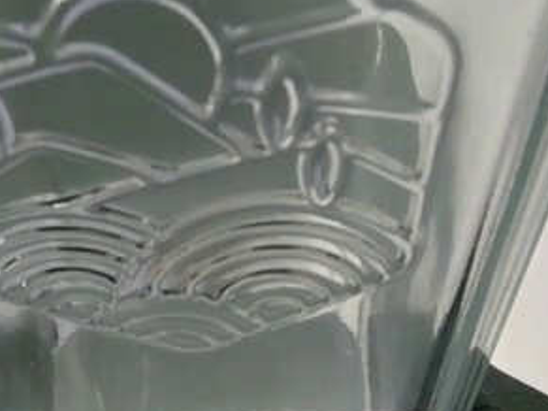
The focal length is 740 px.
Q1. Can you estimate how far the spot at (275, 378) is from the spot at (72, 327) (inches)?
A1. 0.7 in

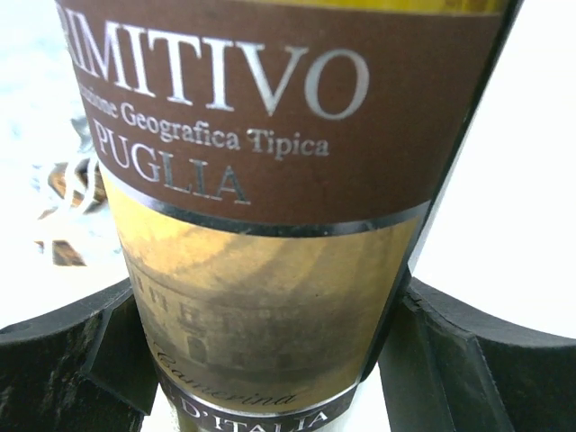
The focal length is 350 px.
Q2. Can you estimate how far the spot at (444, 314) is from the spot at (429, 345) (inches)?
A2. 0.3 in

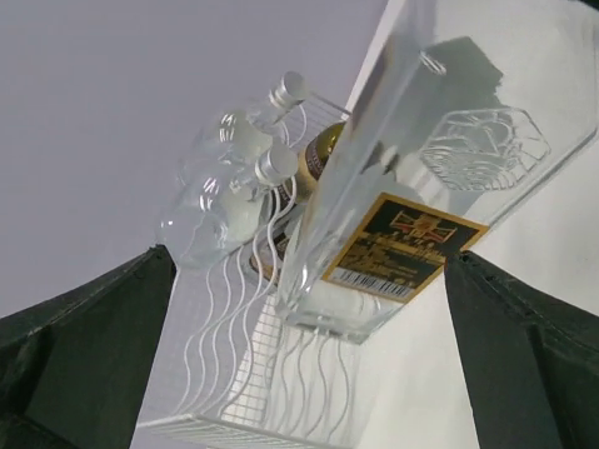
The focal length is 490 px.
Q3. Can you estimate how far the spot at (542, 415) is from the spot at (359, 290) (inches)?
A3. 5.6 in

